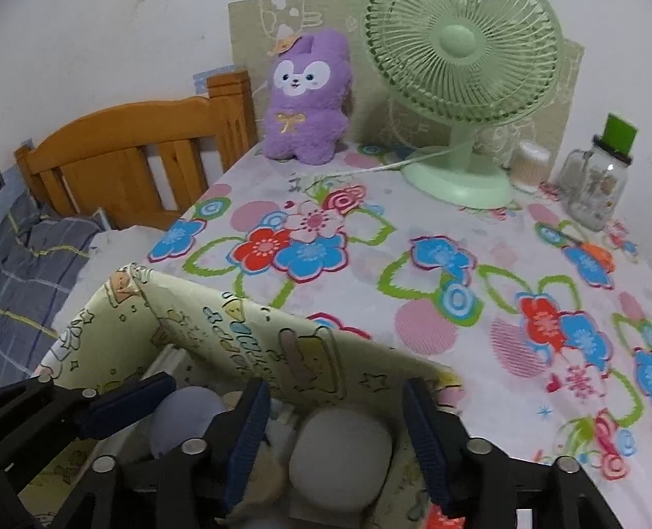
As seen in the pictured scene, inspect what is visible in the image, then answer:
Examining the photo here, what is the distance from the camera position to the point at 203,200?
0.41 m

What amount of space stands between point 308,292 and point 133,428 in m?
0.18

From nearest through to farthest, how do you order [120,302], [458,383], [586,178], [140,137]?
[458,383], [120,302], [586,178], [140,137]

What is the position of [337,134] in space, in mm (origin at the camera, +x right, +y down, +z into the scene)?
(16, -198, 449)

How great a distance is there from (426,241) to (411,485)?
0.885 feet

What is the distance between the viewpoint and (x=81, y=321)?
0.14 metres

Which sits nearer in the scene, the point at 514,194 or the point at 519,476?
the point at 519,476

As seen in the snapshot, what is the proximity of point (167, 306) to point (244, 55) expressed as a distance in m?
0.51

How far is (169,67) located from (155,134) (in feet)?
0.49

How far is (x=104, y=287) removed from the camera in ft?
0.50

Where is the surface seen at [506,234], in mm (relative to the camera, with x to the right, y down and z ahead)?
(218, -43, 339)

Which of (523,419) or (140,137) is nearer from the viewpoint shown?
(523,419)

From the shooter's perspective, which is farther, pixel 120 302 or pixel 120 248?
pixel 120 248

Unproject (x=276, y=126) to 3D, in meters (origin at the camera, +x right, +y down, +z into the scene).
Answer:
(-0.075, -0.213, 0.446)

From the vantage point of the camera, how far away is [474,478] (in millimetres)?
59

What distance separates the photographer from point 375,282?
0.28 meters

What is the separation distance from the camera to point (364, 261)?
302 mm

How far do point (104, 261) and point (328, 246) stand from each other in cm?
39.6

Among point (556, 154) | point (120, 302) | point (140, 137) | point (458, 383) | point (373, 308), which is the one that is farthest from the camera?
point (140, 137)

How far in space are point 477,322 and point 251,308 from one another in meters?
0.20

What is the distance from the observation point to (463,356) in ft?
0.73

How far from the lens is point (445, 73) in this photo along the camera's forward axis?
0.848ft

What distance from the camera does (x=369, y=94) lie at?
1.561 feet
